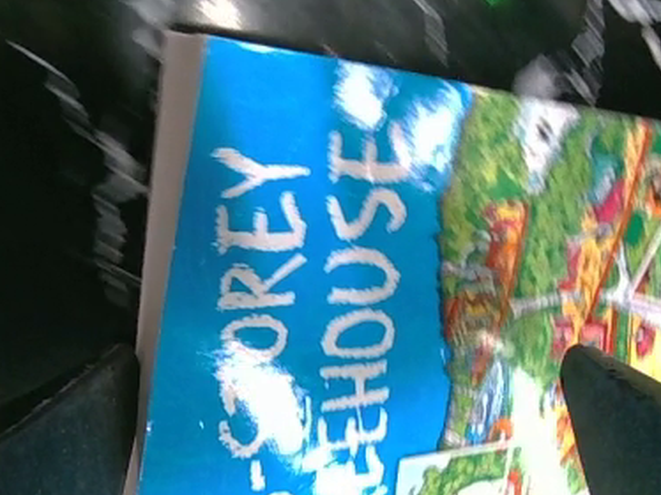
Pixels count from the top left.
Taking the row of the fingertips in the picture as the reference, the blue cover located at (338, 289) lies above it.
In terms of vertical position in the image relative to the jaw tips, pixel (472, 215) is further up.
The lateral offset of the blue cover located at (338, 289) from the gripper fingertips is 0.6 centimetres left.
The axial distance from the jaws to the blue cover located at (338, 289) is 0.7 centimetres.
